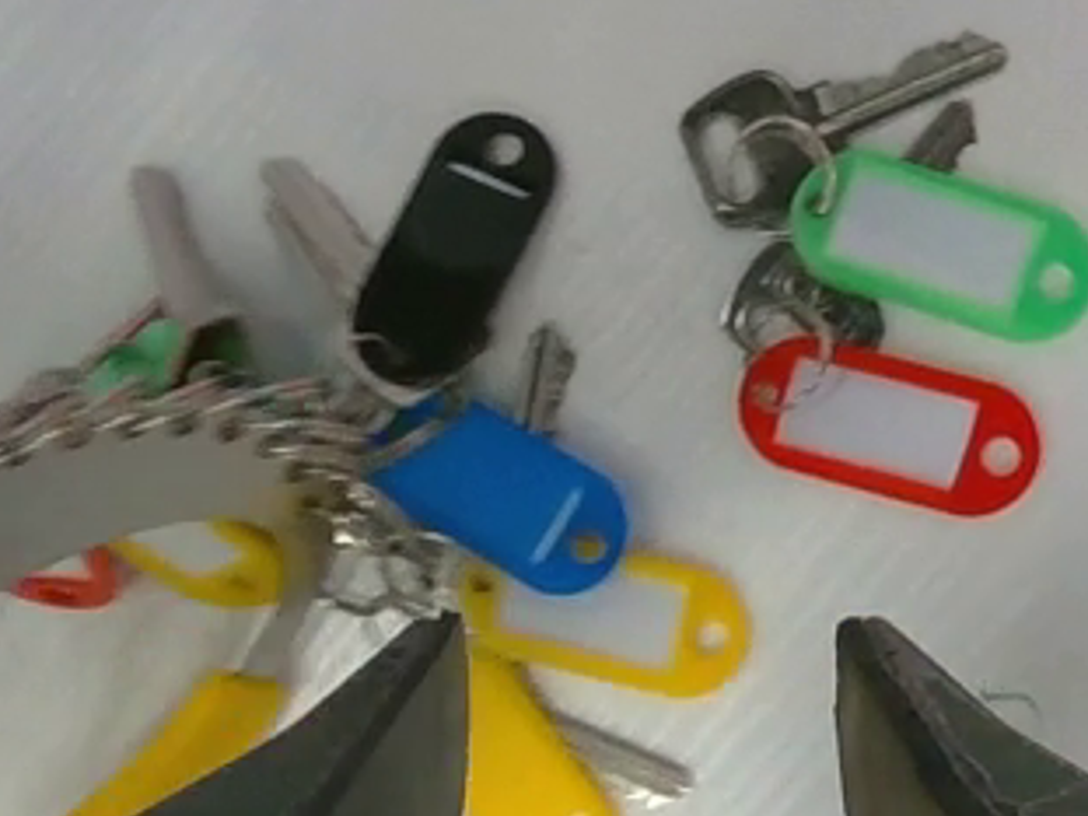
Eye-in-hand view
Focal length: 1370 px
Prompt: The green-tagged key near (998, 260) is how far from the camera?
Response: 21.5 centimeters

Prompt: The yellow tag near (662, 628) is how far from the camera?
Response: 22.9 centimeters

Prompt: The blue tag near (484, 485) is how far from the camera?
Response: 22.3 centimeters

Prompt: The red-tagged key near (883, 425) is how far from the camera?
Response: 22.1 centimeters

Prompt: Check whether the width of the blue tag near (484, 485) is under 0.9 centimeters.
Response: No

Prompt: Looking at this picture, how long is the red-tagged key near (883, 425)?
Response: 4.9 centimeters

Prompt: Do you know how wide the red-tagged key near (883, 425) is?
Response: 2.2 centimeters

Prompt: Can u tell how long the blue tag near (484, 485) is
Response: 3.7 centimeters

